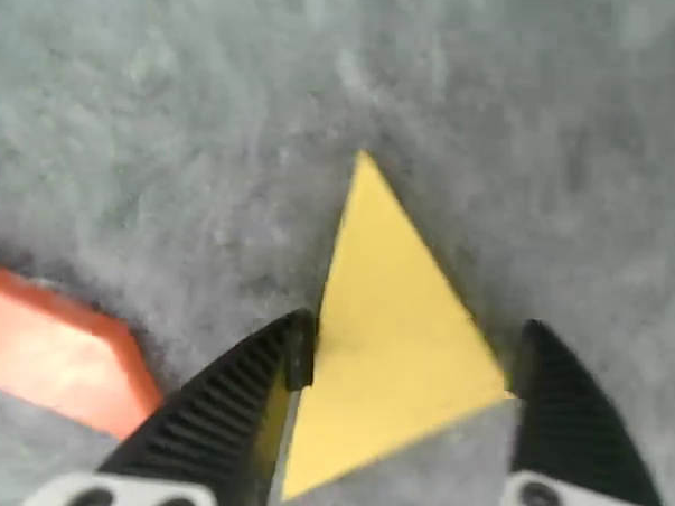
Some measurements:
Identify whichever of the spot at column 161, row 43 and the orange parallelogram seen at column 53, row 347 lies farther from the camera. The orange parallelogram seen at column 53, row 347
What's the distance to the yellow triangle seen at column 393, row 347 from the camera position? Around 11.8 cm
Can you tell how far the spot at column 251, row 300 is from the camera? Around 12.3 cm
